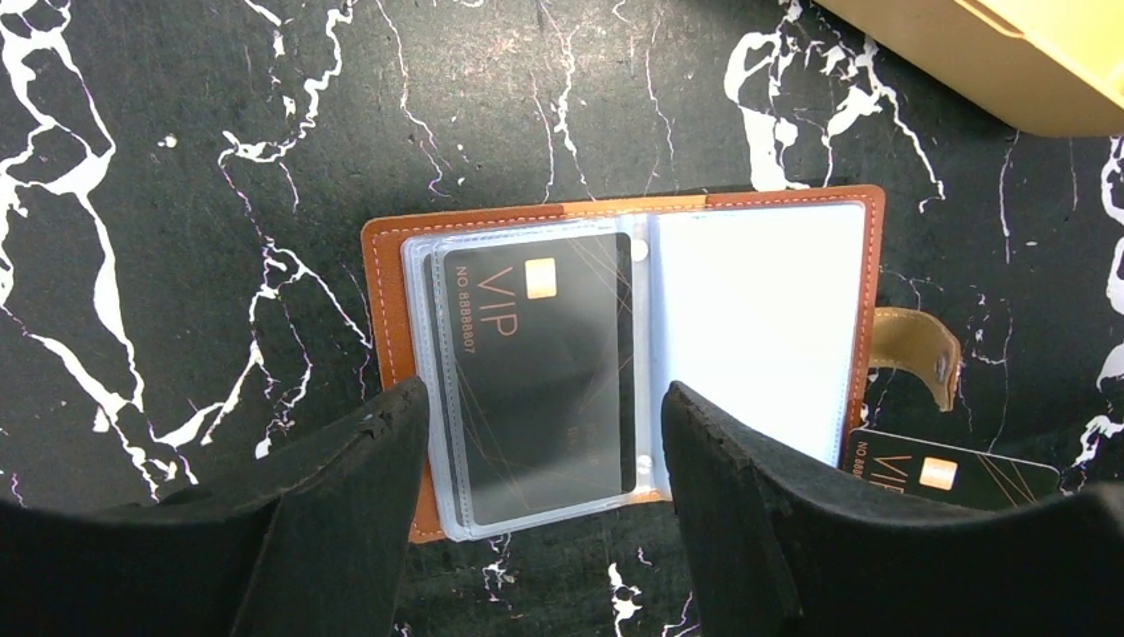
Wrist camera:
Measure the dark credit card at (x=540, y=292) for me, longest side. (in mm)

84 millimeters

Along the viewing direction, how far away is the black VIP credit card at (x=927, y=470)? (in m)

0.177 meters

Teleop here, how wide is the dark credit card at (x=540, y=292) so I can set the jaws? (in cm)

5.2 centimeters

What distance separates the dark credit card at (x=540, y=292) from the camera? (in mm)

163 millimeters

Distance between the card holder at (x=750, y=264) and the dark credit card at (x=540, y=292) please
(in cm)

6.3 centimeters

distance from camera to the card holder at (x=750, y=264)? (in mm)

169 millimeters

